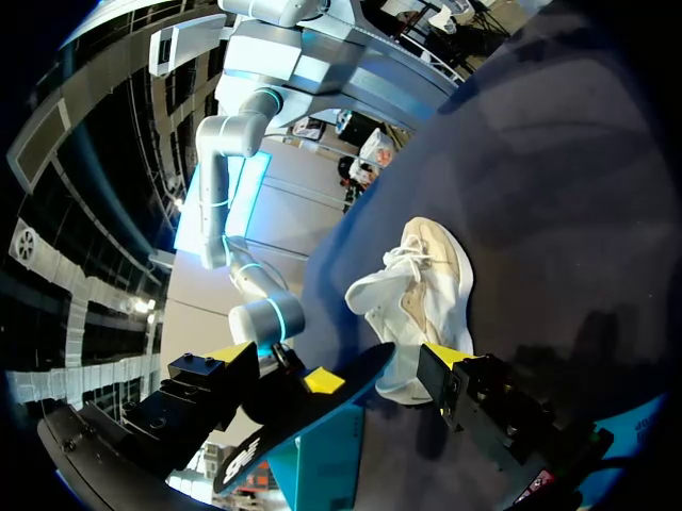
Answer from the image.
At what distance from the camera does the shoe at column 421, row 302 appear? 24.3 centimeters
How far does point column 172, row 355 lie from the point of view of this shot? 169.3 centimeters
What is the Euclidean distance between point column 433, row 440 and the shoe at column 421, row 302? 22.2 centimeters
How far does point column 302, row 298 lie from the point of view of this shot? 114.1 centimeters
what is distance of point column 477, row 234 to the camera 28.6 centimeters
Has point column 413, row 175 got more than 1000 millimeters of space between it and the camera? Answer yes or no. No
